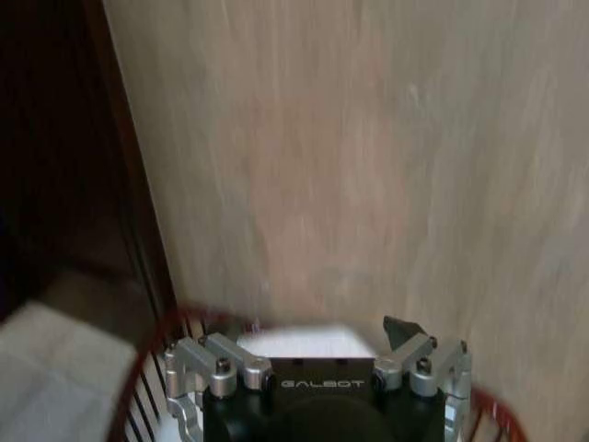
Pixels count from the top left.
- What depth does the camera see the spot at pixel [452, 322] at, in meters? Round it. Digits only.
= 0.32
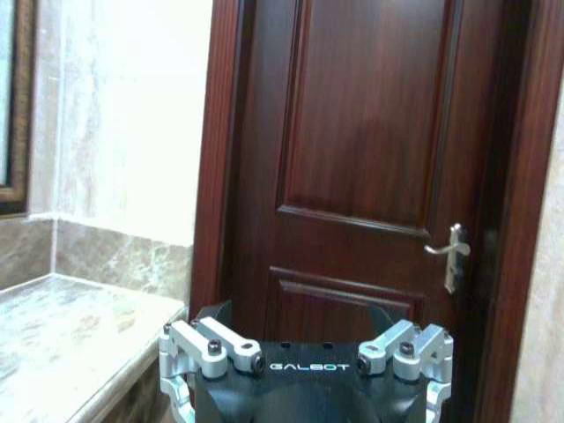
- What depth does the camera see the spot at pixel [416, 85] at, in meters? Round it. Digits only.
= 0.79
